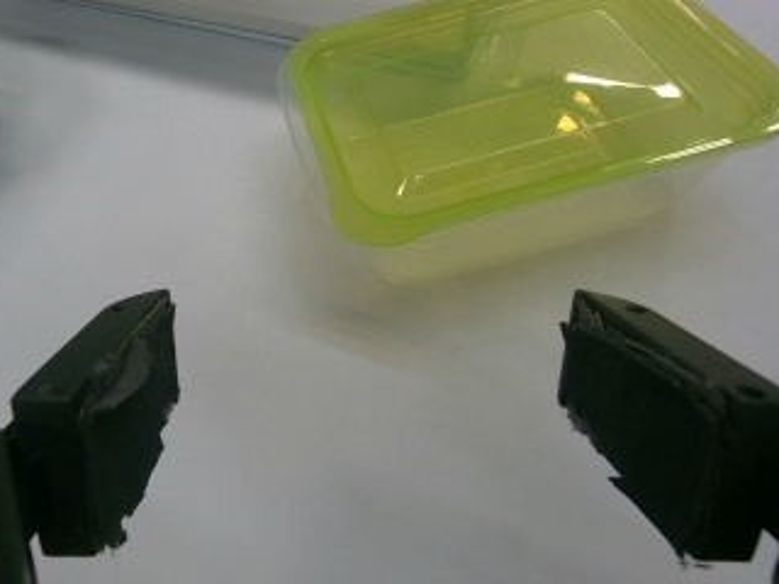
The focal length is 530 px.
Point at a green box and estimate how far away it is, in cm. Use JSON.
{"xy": [527, 122], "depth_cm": 23.4}
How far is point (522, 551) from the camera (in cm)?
15.3
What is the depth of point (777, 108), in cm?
15.7
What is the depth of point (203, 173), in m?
0.250
